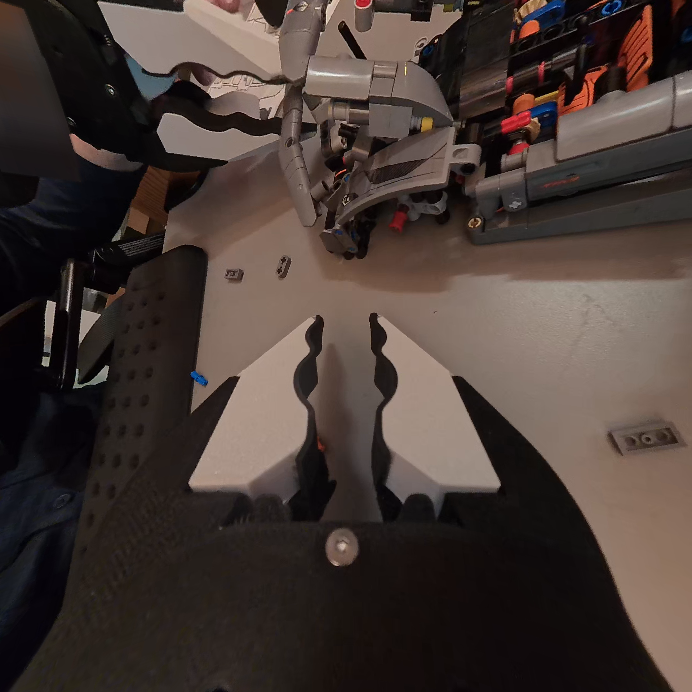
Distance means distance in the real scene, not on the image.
Distance (the point at (103, 305), the point at (548, 490))	75 inches
nearer the camera, the point at (103, 305) or the point at (548, 490)	The point at (548, 490)
the point at (427, 392) depth estimate	3 inches
